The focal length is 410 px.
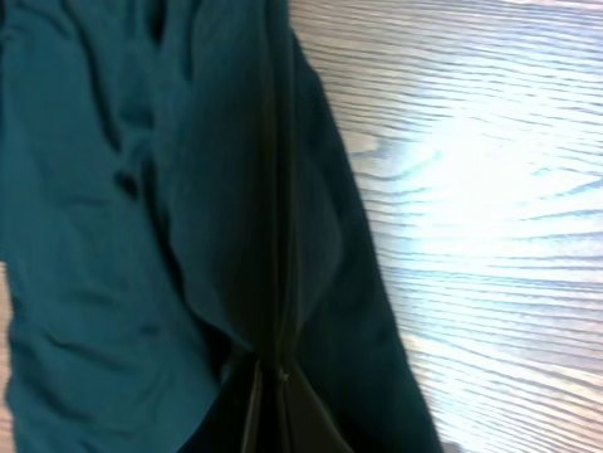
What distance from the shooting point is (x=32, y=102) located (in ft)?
1.01

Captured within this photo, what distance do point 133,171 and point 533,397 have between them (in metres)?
0.32

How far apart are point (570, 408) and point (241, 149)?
0.27m

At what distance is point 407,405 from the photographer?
0.939ft

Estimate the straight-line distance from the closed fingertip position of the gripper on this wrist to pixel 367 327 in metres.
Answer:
0.20

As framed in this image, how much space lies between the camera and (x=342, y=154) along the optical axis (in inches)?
10.72

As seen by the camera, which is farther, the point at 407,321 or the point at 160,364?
the point at 160,364

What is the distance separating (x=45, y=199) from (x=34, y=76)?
0.10 metres

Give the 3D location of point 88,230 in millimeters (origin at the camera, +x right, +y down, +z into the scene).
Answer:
(-169, 4, 313)

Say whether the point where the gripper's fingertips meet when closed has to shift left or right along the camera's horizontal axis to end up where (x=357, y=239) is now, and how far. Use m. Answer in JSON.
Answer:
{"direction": "right", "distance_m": 0.045}

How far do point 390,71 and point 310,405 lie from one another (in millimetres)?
240

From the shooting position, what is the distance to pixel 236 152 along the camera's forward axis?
273 millimetres

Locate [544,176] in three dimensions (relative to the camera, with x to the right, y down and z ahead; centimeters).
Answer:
(14.7, -3.0, 25.6)

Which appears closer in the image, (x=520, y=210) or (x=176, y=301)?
(x=520, y=210)

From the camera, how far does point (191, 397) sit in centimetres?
30.6

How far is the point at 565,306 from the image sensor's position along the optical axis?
264mm

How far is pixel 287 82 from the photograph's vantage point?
0.869 feet

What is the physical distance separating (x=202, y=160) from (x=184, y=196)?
0.03 metres

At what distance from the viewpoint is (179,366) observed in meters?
0.30

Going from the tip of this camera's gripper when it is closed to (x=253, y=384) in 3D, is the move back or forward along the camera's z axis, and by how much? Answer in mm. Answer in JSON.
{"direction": "back", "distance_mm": 19}

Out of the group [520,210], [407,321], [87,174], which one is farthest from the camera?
[87,174]

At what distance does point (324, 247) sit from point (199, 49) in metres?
0.16

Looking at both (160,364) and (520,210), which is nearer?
(520,210)

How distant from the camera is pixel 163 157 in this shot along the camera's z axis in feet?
0.94

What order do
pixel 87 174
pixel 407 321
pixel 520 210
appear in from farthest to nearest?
pixel 87 174 > pixel 407 321 > pixel 520 210

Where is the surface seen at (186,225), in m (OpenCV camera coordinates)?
(-0.082, 0.000, 0.287)

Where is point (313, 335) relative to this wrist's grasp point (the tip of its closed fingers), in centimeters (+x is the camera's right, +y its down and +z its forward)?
(1.6, 4.1, 18.9)
